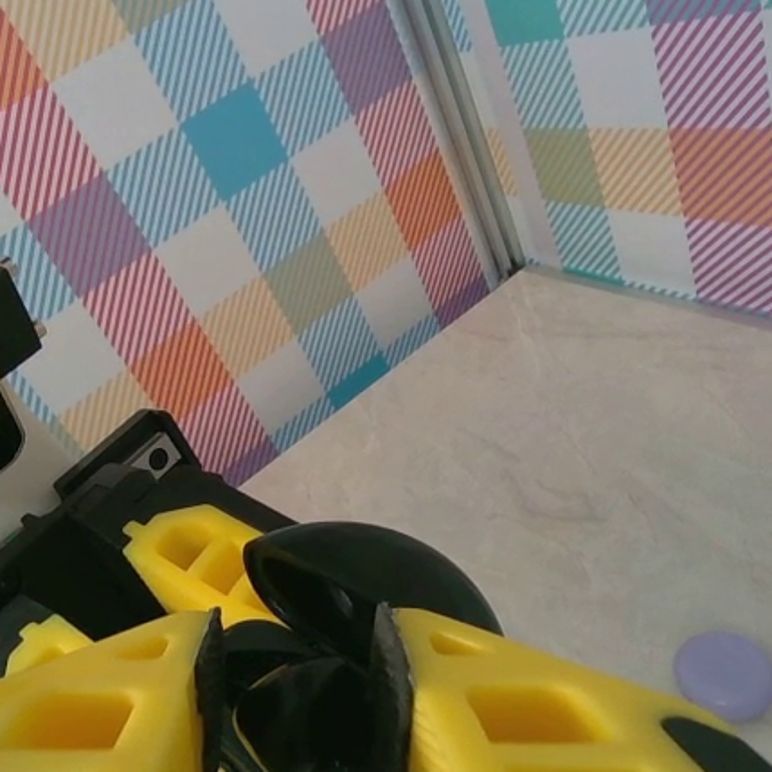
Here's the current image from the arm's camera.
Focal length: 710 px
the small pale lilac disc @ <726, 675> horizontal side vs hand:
right
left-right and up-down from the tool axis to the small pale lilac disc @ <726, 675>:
right by 0.244 m / down by 0.249 m
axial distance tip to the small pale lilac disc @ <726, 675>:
0.212 m
